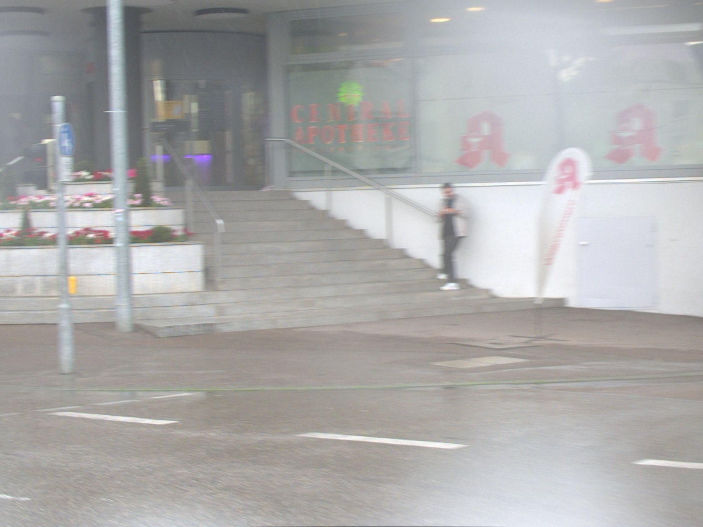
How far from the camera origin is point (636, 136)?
24170 mm

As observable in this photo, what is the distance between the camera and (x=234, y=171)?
30898mm

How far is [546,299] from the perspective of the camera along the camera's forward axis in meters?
24.7

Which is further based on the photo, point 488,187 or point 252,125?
point 252,125

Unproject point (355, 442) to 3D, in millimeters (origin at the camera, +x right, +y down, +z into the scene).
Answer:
(34, 1412, 11958)

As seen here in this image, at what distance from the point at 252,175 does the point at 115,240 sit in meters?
6.61

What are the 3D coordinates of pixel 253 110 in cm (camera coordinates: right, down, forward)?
(-188, -290, 2889)

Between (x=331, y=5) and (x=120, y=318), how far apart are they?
674cm

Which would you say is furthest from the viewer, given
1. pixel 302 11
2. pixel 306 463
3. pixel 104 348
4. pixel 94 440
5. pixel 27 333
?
pixel 302 11

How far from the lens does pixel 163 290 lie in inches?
883

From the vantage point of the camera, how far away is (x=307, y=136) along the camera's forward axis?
26158 millimetres

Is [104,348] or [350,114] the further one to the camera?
[350,114]

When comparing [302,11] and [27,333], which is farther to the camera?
[302,11]

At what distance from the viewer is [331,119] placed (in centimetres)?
2603

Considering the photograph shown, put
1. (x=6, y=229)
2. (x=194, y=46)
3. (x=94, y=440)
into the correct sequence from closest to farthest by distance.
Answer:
(x=94, y=440) < (x=6, y=229) < (x=194, y=46)

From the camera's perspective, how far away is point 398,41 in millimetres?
27862

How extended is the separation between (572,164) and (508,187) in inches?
169

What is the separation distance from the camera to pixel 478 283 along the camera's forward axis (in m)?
24.8

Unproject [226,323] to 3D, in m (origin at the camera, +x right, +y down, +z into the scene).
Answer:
(-1.78, 0.85, 21.36)

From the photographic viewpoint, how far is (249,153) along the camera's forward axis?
3596cm

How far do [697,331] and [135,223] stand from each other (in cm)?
844

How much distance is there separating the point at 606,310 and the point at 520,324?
2.46 metres

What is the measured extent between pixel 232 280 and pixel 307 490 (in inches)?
537
